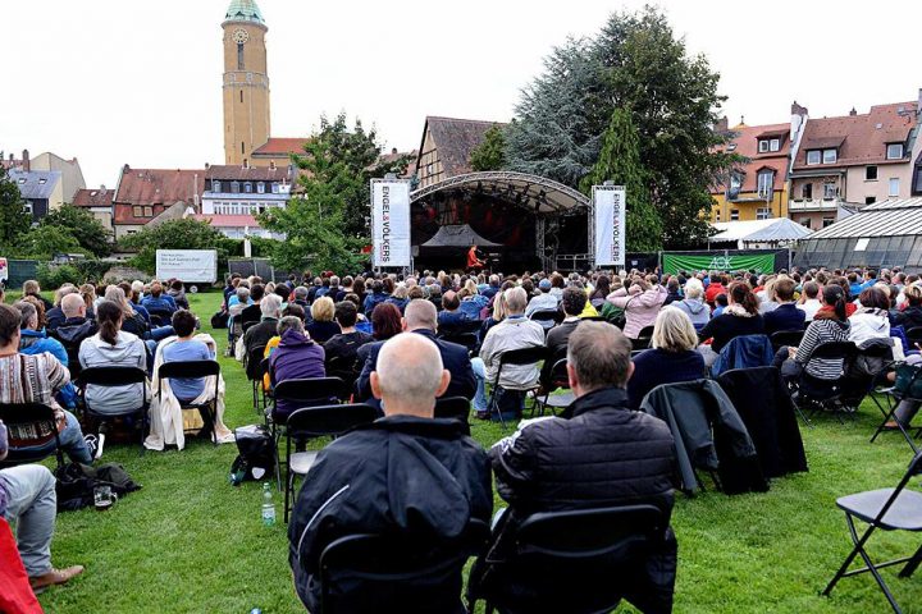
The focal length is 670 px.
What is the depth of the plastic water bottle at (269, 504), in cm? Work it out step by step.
Endpoints: (267, 482), (269, 526)
True span ~ 28.5 cm
Span in pixels = sqrt((269 - 267)**2 + (526 - 482)**2) = 44 px
Distance = focal length * true span / span in pixels = 670 * 28.5 / 44 = 434.0 cm
